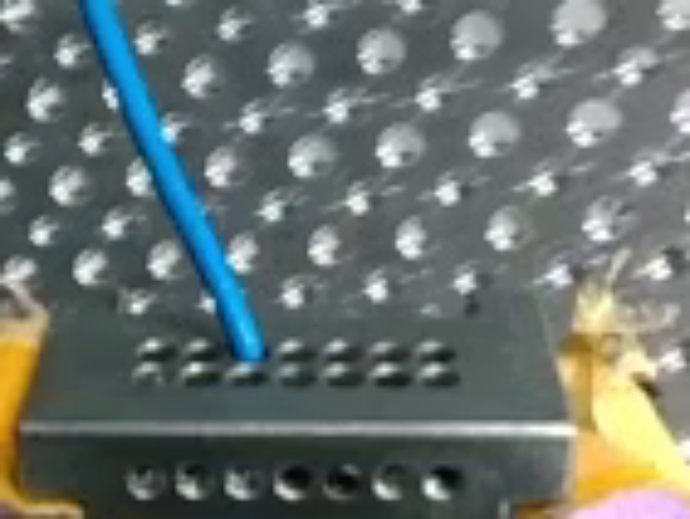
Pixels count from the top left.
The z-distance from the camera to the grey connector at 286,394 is 5 in.
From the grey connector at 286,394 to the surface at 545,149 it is 7 in.
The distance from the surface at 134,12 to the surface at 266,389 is 8 in.
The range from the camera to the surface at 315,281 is 13 in.
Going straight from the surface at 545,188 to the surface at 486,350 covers 7 in.
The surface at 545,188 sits 12 in from the camera.
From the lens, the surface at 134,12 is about 12 in away.
